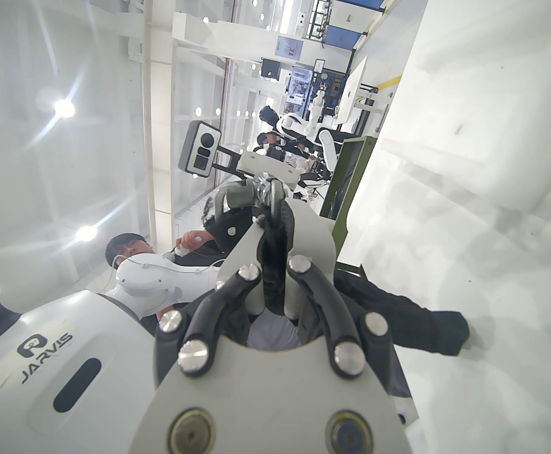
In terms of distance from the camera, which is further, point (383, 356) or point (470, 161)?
point (470, 161)

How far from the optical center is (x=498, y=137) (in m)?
0.176

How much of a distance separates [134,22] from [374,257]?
4.631 m

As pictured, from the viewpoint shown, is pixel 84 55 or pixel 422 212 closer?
pixel 422 212

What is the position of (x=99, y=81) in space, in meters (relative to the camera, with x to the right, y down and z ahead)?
(-2.523, -1.974, 2.761)

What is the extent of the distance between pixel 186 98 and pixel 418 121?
5021mm

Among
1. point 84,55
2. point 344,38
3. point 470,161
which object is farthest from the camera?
point 344,38

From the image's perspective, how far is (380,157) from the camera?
1.559 feet

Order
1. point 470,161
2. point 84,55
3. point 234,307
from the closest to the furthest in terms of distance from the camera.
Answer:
1. point 234,307
2. point 470,161
3. point 84,55

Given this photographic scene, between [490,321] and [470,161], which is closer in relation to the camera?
[490,321]

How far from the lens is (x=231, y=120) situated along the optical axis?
18.886 ft

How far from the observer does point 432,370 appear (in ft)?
0.655

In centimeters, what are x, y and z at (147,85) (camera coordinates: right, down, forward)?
(-213.8, -223.9, 333.8)

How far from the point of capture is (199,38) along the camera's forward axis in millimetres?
3471

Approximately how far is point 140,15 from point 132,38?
1.260 ft

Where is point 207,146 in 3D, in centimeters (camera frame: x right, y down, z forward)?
(-8.8, -9.3, 26.9)

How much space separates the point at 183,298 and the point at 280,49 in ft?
17.565

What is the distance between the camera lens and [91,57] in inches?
101.09

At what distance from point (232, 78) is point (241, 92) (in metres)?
0.399

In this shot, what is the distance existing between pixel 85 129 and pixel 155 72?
147.1 centimetres

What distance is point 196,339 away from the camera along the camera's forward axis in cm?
6.1

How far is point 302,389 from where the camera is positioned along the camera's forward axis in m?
0.051

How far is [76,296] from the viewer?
1.120ft
